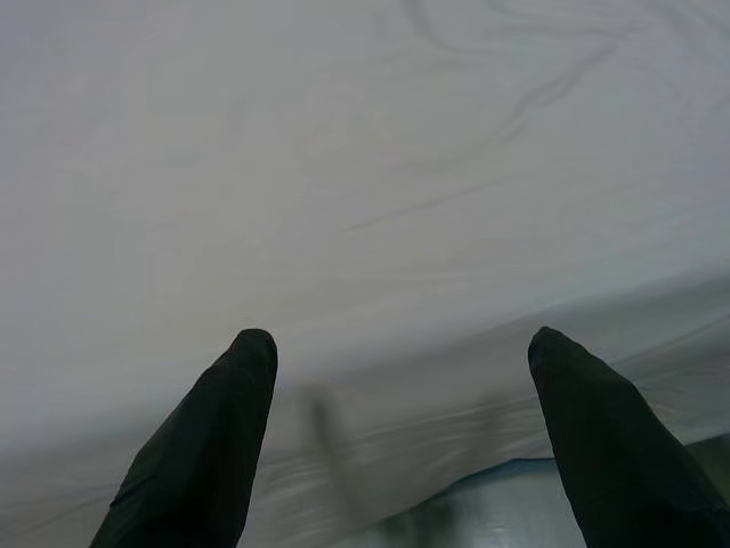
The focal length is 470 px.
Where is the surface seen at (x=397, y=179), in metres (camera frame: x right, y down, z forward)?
(0.015, -0.046, 0.225)

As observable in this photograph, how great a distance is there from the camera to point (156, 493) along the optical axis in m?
0.061

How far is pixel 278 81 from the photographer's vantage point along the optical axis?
0.934ft

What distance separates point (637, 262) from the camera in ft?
0.615

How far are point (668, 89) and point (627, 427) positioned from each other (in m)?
0.227

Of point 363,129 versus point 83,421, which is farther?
point 363,129

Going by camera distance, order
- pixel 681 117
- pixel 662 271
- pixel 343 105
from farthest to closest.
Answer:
1. pixel 343 105
2. pixel 681 117
3. pixel 662 271

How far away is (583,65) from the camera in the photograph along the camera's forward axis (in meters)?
0.249

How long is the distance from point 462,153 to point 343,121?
0.070 metres

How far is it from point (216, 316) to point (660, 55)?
0.263 m

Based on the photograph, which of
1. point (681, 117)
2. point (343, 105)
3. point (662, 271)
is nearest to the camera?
point (662, 271)

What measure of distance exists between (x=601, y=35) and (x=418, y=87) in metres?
0.108

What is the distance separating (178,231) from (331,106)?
110 millimetres

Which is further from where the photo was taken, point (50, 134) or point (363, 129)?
point (50, 134)

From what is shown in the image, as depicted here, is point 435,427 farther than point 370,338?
Yes

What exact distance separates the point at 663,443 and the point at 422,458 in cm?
20.2

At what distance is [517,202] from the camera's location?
0.207 m

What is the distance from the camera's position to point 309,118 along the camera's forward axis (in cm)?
26.0

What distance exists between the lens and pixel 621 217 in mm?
196

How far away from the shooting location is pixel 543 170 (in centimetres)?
21.5

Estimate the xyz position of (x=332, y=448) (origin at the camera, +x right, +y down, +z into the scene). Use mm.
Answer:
(-17, 84, 225)

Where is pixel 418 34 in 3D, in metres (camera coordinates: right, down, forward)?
(0.032, -0.151, 0.289)

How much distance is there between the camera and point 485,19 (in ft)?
0.937
